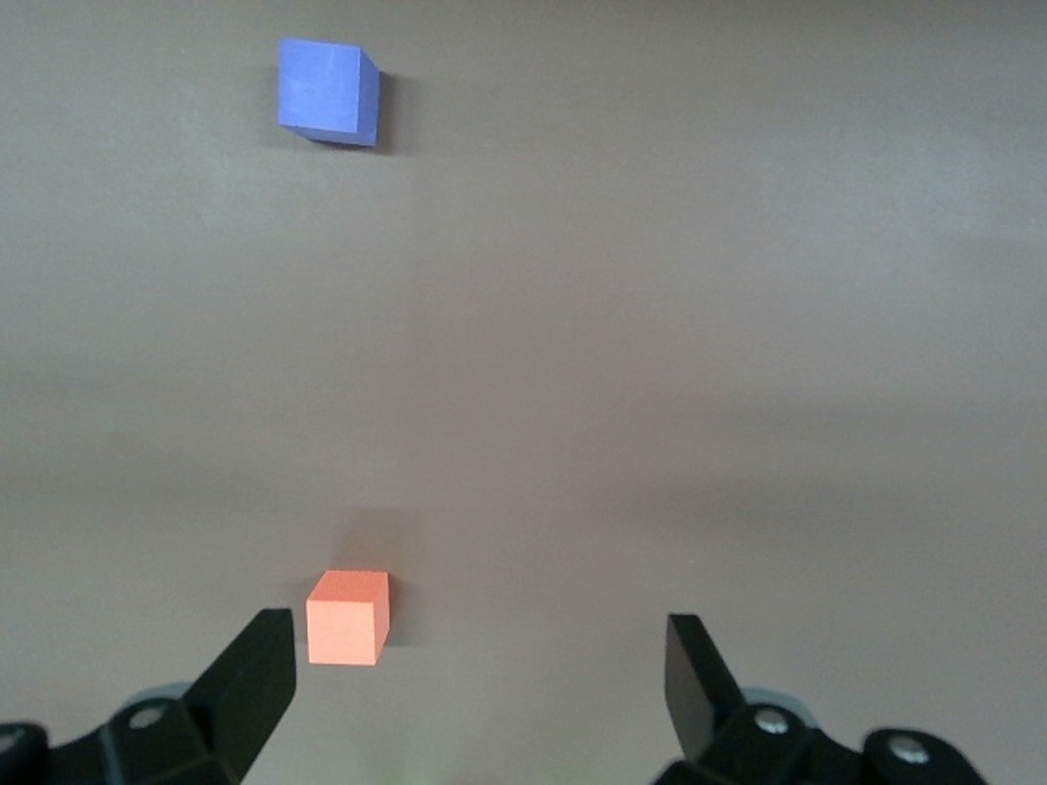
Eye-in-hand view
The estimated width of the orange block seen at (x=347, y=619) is 3 inches.
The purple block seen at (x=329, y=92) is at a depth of 18 inches.
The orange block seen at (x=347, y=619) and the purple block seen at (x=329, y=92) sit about 17 inches from each other.
